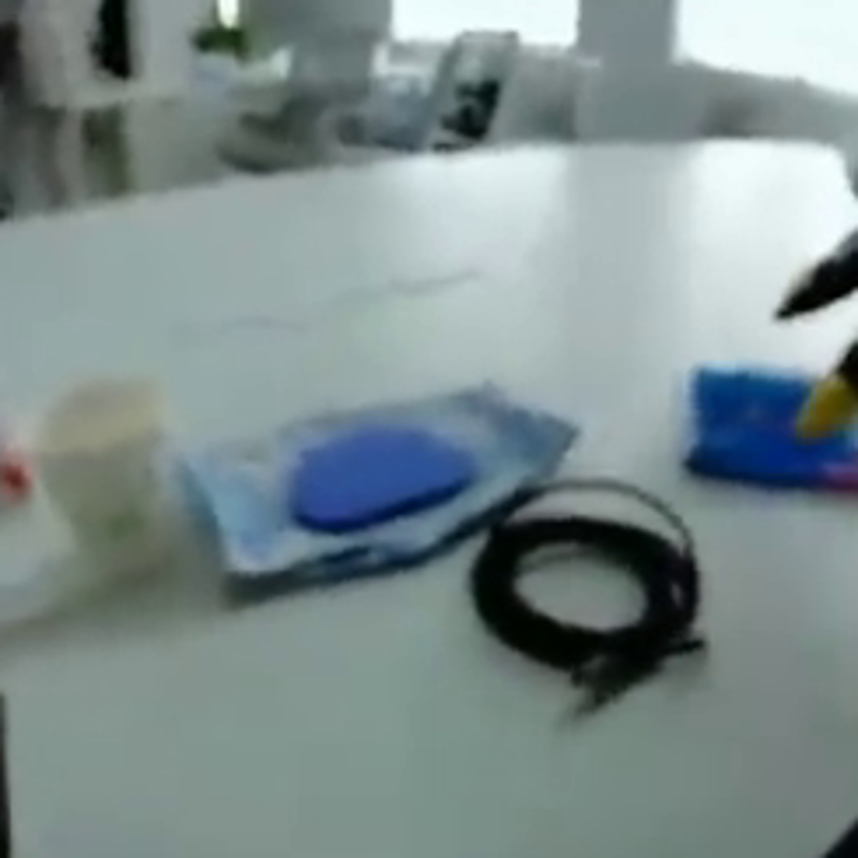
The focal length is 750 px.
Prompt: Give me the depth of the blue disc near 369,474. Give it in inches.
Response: 16.3 inches.

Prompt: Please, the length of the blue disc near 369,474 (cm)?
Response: 10.0 centimetres.

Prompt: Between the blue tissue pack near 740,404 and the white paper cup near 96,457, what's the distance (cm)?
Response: 37.5 centimetres.

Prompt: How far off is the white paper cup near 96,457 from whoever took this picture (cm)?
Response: 30.5 centimetres.

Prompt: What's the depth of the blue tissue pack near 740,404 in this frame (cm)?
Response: 44.9 centimetres.

